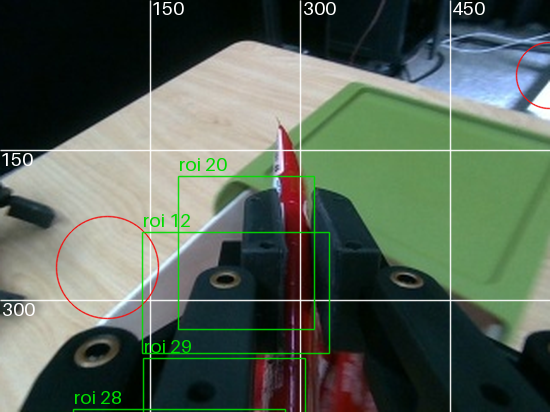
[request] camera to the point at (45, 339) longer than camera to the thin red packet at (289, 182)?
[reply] yes
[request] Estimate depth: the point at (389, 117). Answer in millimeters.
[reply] 234 millimeters
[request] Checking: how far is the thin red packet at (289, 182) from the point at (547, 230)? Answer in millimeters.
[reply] 119 millimeters
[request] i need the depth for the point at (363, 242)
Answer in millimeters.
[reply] 78 millimeters
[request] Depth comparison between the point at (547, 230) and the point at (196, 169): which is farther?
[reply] the point at (196, 169)
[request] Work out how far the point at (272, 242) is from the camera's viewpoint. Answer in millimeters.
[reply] 80 millimeters
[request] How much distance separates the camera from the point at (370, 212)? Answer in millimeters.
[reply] 182 millimeters
